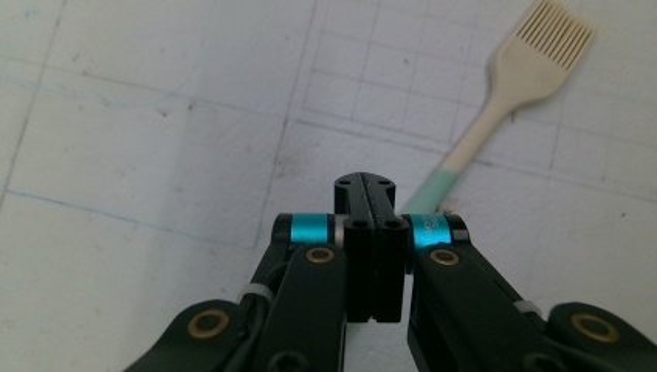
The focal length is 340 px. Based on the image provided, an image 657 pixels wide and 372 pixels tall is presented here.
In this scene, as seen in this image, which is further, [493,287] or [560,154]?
[560,154]

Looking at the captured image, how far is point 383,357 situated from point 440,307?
0.348 ft

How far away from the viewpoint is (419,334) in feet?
0.238

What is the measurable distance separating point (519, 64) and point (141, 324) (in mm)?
213

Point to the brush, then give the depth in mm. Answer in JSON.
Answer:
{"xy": [495, 117], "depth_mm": 156}

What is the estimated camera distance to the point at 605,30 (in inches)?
6.28

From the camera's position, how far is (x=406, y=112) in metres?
0.160

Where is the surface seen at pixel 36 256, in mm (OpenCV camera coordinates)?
(-140, 34, 160)

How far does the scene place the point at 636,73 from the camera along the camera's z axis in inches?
6.19

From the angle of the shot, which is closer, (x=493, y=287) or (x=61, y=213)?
(x=493, y=287)

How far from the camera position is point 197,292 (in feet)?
0.512

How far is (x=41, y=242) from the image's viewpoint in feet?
0.526

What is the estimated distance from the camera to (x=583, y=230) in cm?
15.2

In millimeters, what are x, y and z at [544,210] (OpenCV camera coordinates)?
(99, 11, 154)

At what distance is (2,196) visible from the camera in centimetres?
16.3

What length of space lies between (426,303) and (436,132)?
0.108 meters

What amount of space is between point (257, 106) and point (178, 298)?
9.8 centimetres
